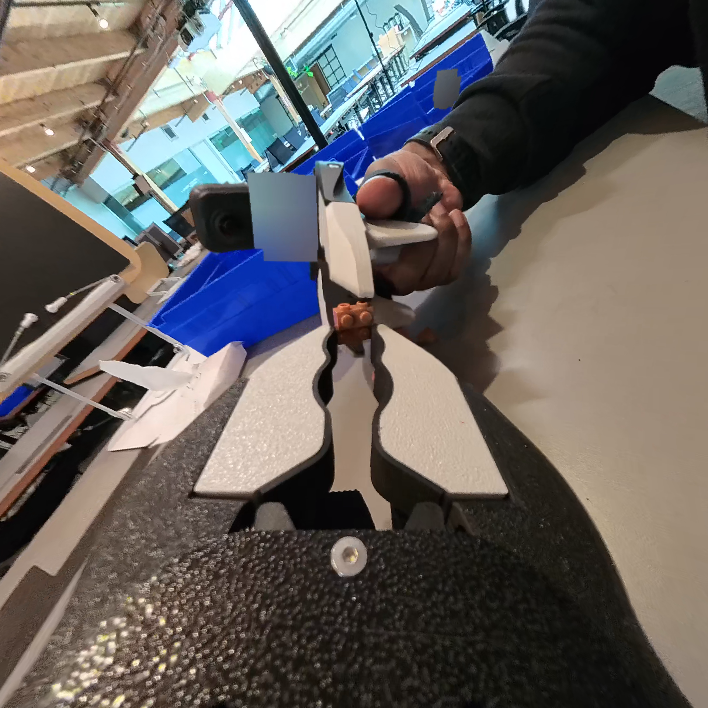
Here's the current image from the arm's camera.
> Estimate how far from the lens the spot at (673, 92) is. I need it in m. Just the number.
0.276
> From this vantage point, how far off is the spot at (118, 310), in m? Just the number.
0.501
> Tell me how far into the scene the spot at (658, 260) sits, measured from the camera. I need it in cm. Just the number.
17.8
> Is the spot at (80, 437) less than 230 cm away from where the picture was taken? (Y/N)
Y
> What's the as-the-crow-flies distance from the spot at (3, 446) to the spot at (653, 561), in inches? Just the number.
188.6
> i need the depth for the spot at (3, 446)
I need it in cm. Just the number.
303.4
